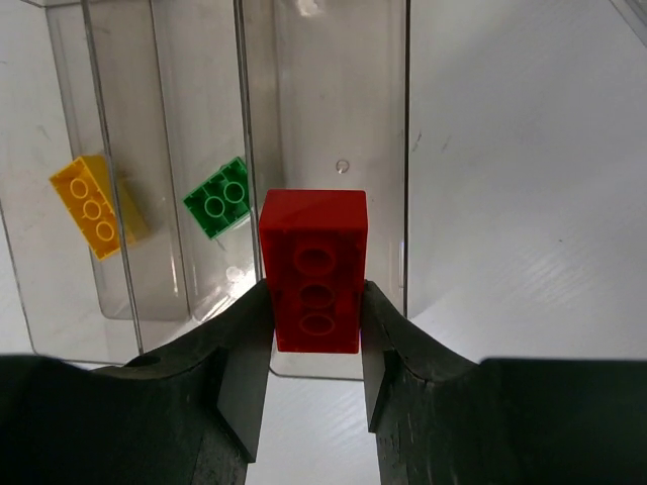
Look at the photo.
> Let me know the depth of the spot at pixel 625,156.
22.6 cm.
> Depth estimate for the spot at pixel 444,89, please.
23.3 cm.
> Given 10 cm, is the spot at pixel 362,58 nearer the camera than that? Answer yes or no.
No.
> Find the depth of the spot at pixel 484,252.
25.1 cm.
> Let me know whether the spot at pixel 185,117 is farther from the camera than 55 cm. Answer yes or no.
No.
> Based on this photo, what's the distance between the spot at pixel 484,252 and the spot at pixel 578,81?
11.0 cm.
